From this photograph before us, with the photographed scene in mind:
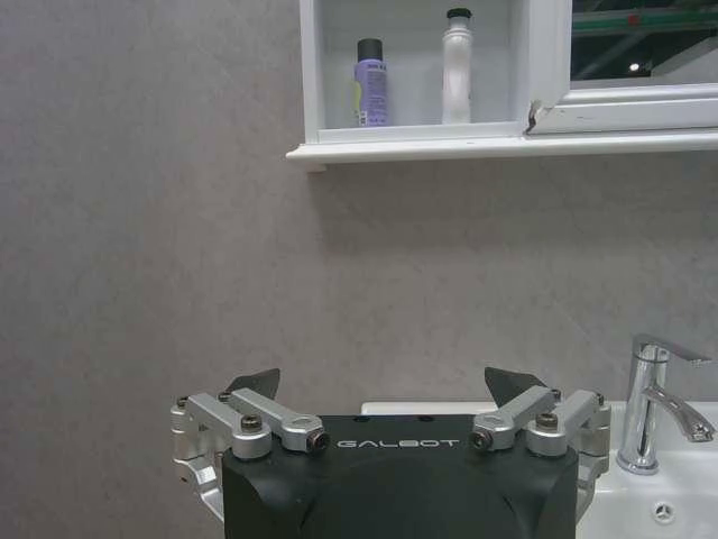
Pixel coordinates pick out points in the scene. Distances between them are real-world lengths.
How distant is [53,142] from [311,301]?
467mm

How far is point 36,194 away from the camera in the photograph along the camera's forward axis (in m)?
0.68

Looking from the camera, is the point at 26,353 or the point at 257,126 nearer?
the point at 257,126

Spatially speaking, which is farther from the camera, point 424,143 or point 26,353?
point 26,353

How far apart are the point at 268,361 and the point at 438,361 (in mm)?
260

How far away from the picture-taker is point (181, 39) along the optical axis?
0.64 meters

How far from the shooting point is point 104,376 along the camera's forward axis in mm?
718

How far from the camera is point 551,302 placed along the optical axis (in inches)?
25.55

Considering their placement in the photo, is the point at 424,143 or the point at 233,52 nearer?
the point at 424,143

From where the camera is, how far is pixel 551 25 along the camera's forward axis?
49.8 cm

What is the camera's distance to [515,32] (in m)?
0.58

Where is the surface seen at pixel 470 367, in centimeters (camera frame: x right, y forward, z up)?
(16.8, 67.2, -14.1)

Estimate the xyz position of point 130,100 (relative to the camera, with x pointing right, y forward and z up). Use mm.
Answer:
(-345, 655, 262)

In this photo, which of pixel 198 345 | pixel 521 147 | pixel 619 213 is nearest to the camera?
pixel 521 147

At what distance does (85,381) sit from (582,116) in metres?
0.82

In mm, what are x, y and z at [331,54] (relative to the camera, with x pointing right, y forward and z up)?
(-42, 628, 317)

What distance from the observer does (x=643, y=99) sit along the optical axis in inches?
19.64

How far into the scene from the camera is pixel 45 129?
0.67 meters

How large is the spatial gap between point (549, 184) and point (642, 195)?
13.2cm

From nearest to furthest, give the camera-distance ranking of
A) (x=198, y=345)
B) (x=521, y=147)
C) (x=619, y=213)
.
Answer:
(x=521, y=147) < (x=619, y=213) < (x=198, y=345)

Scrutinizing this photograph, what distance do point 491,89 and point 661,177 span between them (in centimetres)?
26.9

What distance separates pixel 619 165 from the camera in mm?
616

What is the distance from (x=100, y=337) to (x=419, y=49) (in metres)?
0.66
